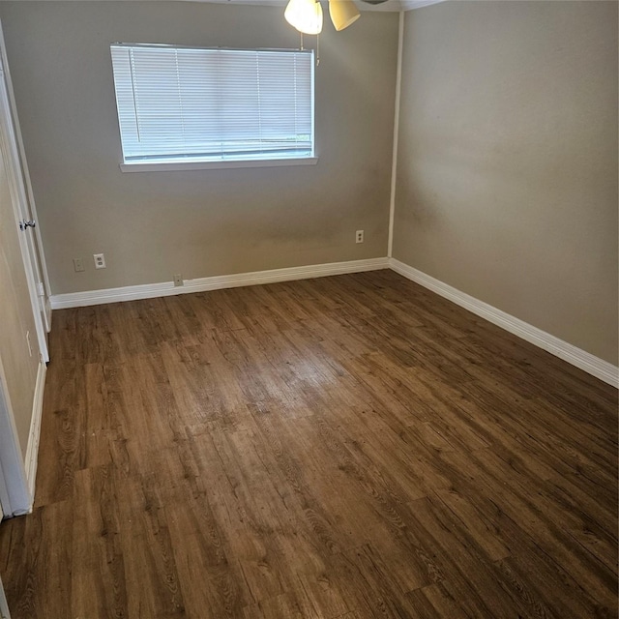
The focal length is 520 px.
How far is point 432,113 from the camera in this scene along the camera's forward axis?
4.29m

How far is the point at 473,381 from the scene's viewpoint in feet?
10.1

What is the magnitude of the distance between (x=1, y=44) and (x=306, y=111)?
2271mm

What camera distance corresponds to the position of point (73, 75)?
3.77m

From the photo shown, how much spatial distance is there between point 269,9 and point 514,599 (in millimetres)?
4221

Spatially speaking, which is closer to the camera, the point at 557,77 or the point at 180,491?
the point at 180,491

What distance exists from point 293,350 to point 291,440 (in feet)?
3.36

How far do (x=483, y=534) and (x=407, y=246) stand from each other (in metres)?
3.29

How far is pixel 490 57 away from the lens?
11.7 feet

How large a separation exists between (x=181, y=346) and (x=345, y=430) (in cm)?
146

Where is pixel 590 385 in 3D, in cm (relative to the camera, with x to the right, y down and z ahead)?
(164, 44, 303)

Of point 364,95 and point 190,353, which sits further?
point 364,95

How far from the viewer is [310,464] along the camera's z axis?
238cm

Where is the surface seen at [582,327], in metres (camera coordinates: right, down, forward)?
(1.69, 0.11, 3.20)

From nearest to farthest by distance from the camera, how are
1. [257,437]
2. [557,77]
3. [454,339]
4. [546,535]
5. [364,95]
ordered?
[546,535]
[257,437]
[557,77]
[454,339]
[364,95]

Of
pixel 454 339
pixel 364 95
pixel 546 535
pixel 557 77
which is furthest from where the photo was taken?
pixel 364 95

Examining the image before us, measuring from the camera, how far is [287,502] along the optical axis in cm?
215

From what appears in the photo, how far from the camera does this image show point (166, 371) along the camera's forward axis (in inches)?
127

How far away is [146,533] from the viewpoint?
1990 millimetres

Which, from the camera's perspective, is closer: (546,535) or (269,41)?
(546,535)

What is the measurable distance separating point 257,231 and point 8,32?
2.27m

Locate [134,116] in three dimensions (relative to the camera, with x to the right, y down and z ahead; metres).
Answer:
(-1.35, -1.49, 4.01)

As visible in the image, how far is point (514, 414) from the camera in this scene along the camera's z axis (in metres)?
2.75
